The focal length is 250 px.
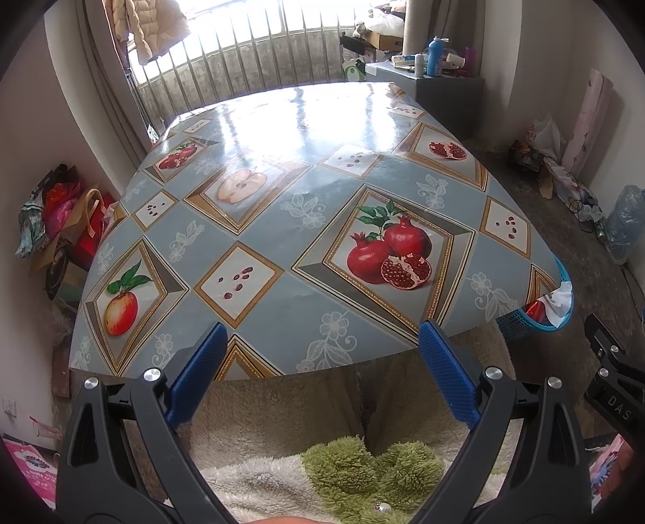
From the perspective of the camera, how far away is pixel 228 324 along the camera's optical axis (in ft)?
0.627

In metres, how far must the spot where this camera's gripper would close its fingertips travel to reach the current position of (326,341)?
0.054

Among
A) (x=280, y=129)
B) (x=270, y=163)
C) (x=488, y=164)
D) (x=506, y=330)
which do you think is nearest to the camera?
(x=270, y=163)

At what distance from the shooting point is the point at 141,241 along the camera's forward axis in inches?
10.27

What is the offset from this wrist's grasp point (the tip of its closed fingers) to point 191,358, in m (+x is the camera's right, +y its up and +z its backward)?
(-0.050, -0.004, 0.052)

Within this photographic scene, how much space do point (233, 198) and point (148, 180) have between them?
227mm

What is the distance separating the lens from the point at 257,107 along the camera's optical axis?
46.8cm

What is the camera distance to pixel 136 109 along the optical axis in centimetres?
81.7

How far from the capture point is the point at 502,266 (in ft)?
0.627

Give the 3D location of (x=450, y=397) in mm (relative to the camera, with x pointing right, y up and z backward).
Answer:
(47, -52, -72)

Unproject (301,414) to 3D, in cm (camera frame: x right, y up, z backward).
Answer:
(-2.0, -14.0, -18.5)

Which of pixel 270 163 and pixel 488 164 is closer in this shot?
pixel 270 163

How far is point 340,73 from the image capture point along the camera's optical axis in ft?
6.059

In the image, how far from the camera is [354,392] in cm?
25.0

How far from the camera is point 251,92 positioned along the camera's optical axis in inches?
73.33

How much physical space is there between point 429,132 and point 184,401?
16.80 inches

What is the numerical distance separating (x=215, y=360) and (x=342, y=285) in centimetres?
12.7

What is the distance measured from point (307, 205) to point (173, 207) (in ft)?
0.631

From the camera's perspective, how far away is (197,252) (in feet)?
0.787

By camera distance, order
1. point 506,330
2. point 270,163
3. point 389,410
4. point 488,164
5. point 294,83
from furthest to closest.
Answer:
point 294,83 > point 488,164 > point 506,330 > point 270,163 > point 389,410

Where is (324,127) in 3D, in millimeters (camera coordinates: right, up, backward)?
(0, 210, -366)

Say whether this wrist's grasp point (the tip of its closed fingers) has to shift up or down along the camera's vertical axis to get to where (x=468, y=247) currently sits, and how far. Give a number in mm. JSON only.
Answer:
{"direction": "up", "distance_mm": 43}

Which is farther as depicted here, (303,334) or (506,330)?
(506,330)

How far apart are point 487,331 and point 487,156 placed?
3.990ft

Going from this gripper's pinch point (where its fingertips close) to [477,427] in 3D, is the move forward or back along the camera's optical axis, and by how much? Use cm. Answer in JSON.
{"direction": "back", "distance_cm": 8.7}

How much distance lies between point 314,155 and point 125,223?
0.306 meters
